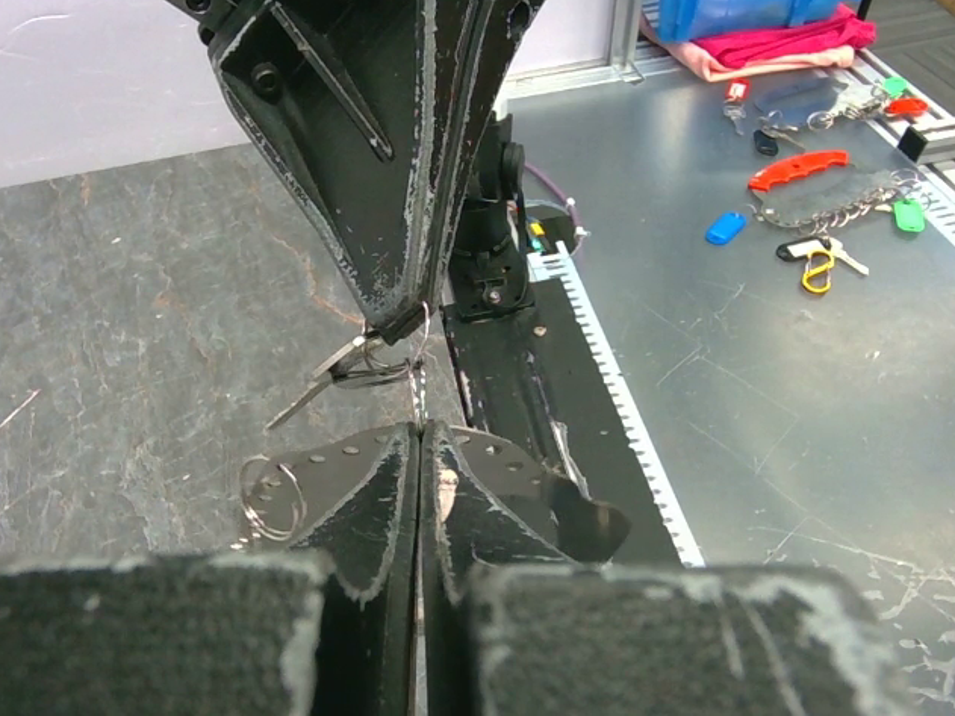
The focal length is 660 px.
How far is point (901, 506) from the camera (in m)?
0.440
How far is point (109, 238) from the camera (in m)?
0.713
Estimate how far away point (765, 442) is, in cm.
48.1
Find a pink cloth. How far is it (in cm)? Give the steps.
Pixel: (737, 49)
Edges: (705, 50), (873, 23)
Apparent size = √((873 − 705)² + (50 − 23)²) = 170 px
Physical size ≈ 21.9 cm
Distance from the camera = focal length × physical size ÷ apparent size = 660 × 21.9 ÷ 170 = 85.0 cm
